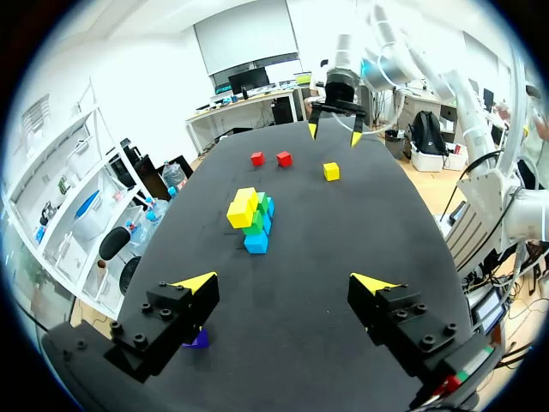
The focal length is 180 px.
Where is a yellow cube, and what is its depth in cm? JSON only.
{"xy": [238, 214], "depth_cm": 26.2}
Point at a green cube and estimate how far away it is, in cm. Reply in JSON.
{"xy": [256, 227], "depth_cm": 29.0}
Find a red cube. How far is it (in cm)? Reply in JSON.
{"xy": [258, 159], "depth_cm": 52.4}
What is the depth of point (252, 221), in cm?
28.6
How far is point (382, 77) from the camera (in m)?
0.316
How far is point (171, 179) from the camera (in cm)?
182.5
